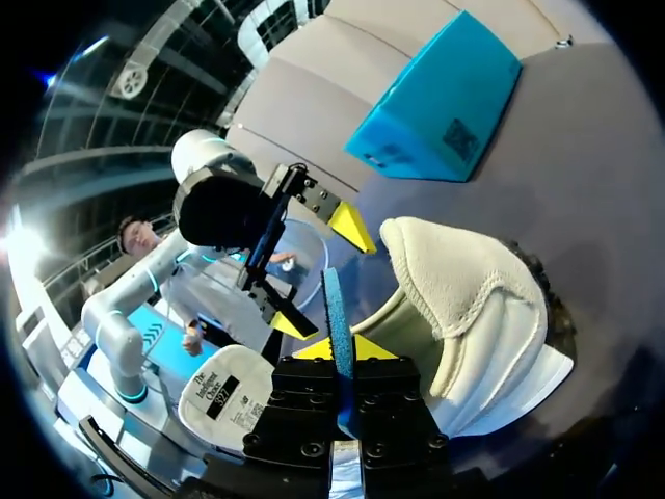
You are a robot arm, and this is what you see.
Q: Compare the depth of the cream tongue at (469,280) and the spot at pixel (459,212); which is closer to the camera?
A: The cream tongue at (469,280), I think.
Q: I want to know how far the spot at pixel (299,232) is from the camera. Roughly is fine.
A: 193 cm or so.
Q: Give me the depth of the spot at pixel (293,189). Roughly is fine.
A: Depth: 18 cm.
